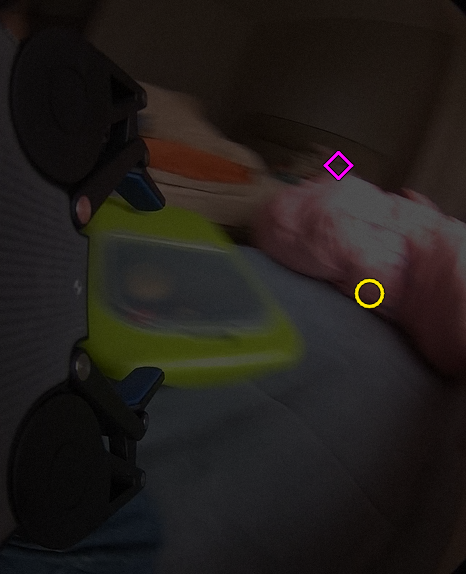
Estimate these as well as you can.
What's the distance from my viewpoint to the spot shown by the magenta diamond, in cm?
160.9 centimetres
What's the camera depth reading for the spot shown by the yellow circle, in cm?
72.7 centimetres
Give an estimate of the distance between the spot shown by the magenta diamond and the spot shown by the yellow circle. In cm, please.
131.1 centimetres
